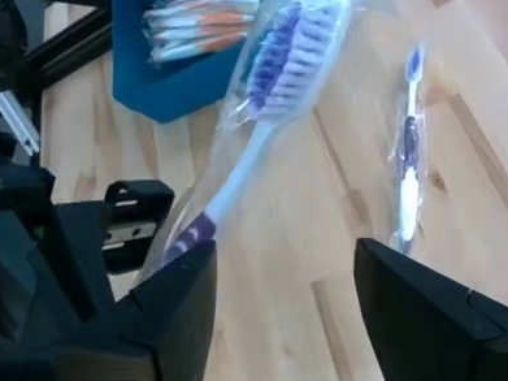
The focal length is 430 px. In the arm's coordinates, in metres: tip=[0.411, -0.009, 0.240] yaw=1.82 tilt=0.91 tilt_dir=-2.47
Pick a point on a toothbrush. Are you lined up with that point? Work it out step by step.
Toothbrush: pixel (408, 147)
Going straight down, the gripper lands at: (428, 343)
Gap right in the picture ≈ 0.010 m (measured parallel to the ground, though from here the point appears left of the landing spot)
Gap up in the picture ≈ 0.153 m
Picture right, in the arm's axes = (cos(yaw), sin(yaw)) = (cos(1.82), sin(1.82)) = (-0.247, 0.969)
Picture up, in the arm's axes = (-sin(yaw), cos(yaw)) = (-0.969, -0.247)
Move = gap right × picture right + gap up × picture up = 0.010 × (-0.247, 0.969) + 0.153 × (-0.969, -0.247) = (-0.151, -0.028) m
Target = tip + move = (0.411, -0.009) + (-0.151, -0.028) = (0.260, -0.037) m
Length of the move = √((-0.151)² + (-0.028)²) = 0.154 m
Lined up (within 0.02 m)? 0.154 ≥ 0.02, so no
